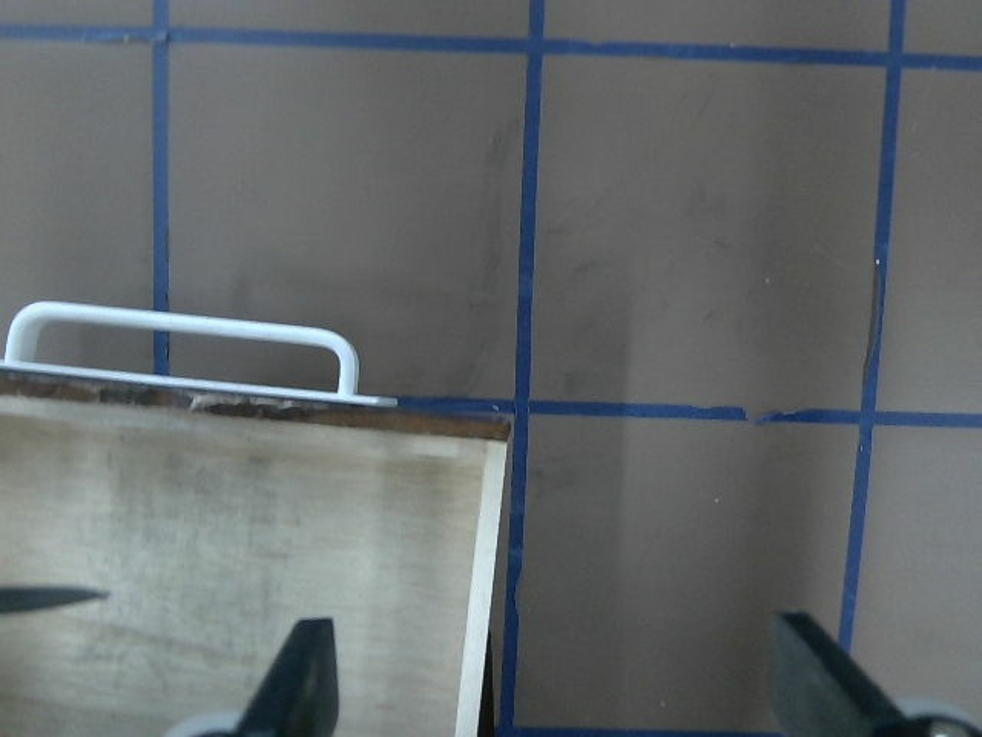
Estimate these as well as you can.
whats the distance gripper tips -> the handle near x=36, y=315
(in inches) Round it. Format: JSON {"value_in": 12}
